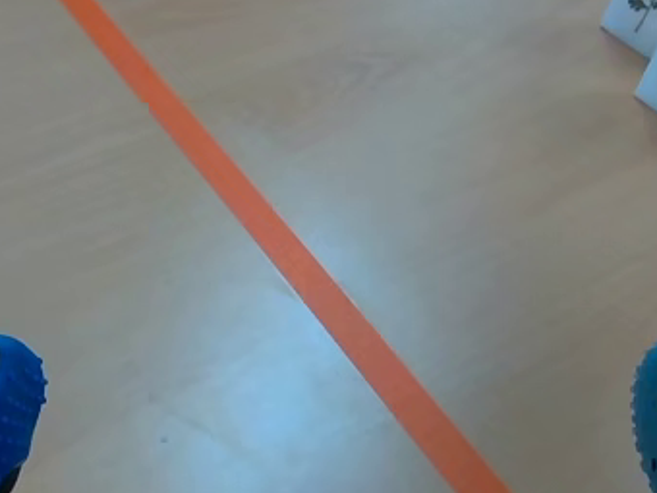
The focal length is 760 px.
The point at (286, 155) is at a depth of 402 millimetres.
The distance from the camera to the point at (196, 80) is 432 millimetres.
The camera's distance to the point at (611, 486) comes out to 306 millimetres.
A string stretched from the point at (418, 45) to the point at (286, 155) would measure 120 millimetres.
For the point at (225, 60) versus the point at (632, 333), closer to the camera is the point at (632, 333).
